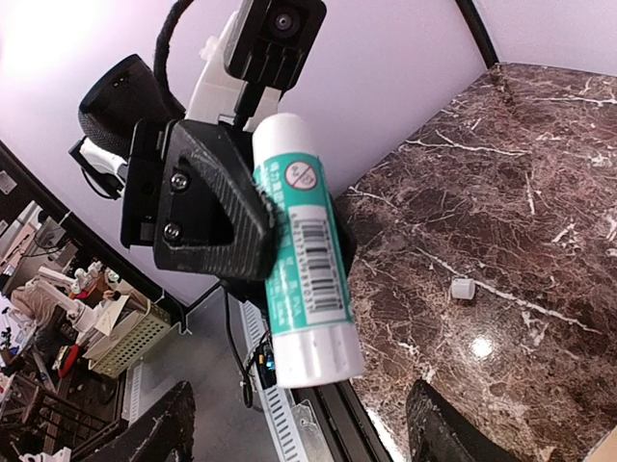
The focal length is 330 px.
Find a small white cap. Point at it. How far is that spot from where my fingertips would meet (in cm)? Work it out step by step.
Where the fingertips would meet: pixel (300, 399), depth ≈ 9.4 cm
Small white cap: pixel (322, 355), depth ≈ 7.6 cm
Forward = object depth - fingertip depth = 7.6 - 9.4 = -1.8 cm
Right of the fingertips ≈ 0.5 cm
Down from the fingertips ≈ -2.2 cm
Distance = sqrt(forward^2 + right^2 + down^2) = sqrt((-1.8)^2 + 0.5^2 + (-2.2)^2) = 2.9 cm
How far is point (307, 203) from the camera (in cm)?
9.1
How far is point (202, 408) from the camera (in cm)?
48.7
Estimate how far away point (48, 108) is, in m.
0.479
